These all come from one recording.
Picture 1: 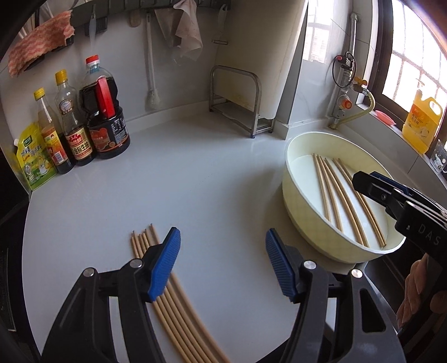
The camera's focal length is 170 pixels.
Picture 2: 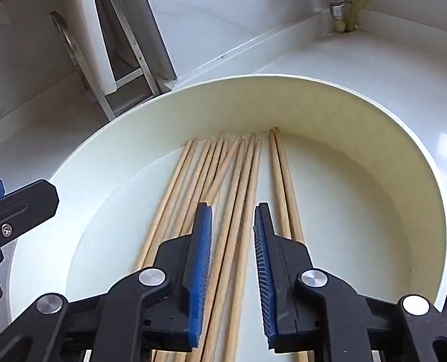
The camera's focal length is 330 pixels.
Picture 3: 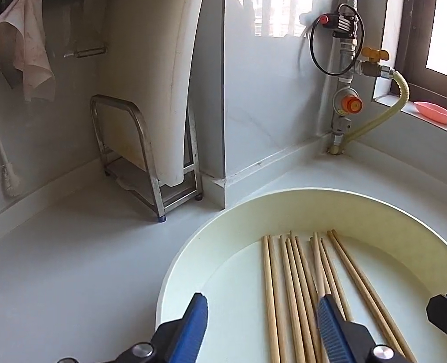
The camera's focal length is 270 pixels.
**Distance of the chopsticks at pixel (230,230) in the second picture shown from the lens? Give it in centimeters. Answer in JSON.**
{"result_cm": 23.6}

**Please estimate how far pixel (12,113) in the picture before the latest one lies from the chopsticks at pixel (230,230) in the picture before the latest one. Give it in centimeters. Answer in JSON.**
{"result_cm": 51.4}

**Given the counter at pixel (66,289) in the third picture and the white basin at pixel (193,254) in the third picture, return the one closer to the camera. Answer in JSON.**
{"result": "white basin"}

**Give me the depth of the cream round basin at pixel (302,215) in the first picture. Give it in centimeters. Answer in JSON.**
{"result_cm": 21.2}

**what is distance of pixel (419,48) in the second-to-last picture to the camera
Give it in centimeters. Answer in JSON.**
{"result_cm": 37.8}

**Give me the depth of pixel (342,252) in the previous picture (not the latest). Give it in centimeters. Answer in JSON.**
{"result_cm": 20.5}

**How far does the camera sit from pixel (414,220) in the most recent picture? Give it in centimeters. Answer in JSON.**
{"result_cm": 23.6}

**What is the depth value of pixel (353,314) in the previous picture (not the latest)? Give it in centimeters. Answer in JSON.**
{"result_cm": 6.6}

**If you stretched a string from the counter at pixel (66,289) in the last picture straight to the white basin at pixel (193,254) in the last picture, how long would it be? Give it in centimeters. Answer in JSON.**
{"result_cm": 19.5}

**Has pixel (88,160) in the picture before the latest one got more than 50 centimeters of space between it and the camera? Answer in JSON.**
{"result": false}

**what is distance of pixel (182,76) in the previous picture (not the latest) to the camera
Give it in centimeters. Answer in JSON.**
{"result_cm": 39.8}

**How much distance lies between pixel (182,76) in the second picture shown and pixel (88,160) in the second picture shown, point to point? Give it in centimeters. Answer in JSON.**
{"result_cm": 18.1}

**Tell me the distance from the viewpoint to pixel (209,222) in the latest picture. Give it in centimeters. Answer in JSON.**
{"result_cm": 24.6}

